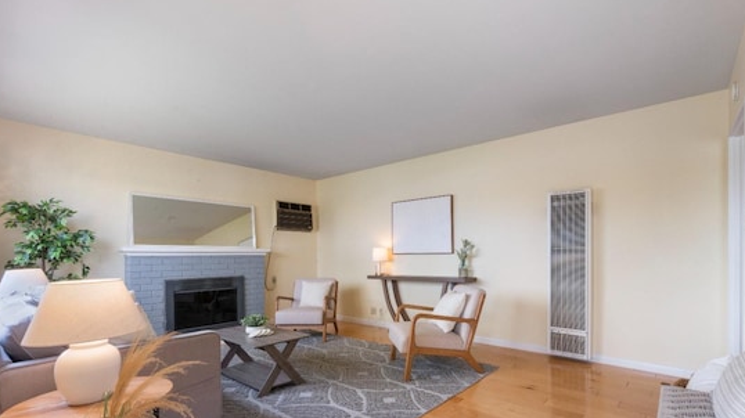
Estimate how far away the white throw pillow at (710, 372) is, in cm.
170.5
